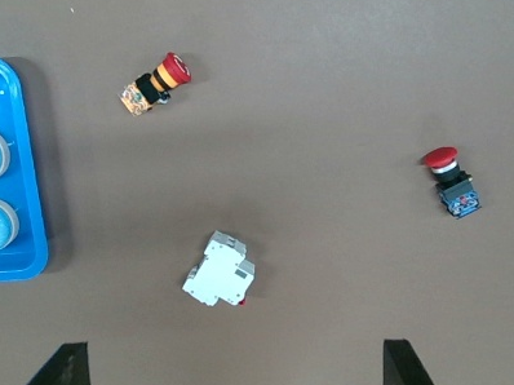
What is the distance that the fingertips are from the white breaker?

That's about 42.9cm.

